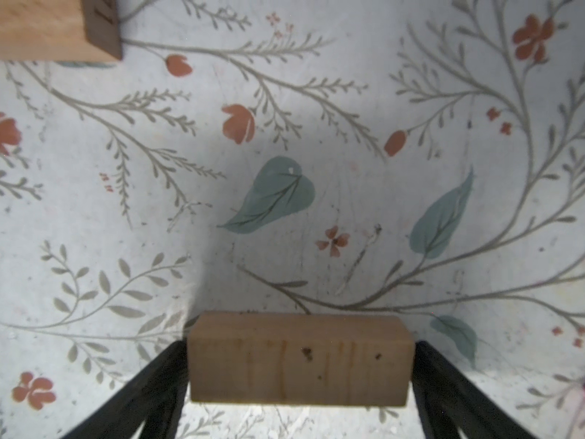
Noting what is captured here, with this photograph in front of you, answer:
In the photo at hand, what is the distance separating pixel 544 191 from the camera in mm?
83

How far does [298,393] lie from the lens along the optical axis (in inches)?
3.32

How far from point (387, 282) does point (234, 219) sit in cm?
6.0

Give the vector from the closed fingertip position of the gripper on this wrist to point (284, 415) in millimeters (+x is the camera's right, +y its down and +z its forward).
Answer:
(-5, 28, 9)

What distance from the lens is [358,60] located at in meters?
0.076

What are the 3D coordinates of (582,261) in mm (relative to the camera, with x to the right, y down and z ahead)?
(108, 14, 88)

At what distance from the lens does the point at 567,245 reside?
87 mm

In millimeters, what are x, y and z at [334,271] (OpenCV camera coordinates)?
(16, 18, 91)

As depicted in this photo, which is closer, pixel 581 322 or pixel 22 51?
pixel 22 51

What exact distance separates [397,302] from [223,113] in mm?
89

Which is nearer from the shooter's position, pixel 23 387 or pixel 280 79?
pixel 280 79

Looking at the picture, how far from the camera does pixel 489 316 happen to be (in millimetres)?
93

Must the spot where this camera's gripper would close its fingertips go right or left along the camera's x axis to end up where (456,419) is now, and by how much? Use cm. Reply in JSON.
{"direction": "right", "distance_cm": 4.5}

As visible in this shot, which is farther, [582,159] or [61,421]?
[61,421]

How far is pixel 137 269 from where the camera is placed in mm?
93

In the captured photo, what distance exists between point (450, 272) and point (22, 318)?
16.3 centimetres

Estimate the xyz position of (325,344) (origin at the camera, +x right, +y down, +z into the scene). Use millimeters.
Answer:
(11, 38, 81)

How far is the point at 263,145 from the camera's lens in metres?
0.083

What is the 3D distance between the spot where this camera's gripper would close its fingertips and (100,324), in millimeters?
76

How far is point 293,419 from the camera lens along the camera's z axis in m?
0.105

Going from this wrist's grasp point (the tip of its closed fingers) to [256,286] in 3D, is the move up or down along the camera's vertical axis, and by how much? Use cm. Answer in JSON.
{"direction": "up", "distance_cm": 2.5}

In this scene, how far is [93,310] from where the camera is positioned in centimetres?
9.6

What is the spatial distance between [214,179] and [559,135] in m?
0.118

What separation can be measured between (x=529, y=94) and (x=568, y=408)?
12.2 centimetres
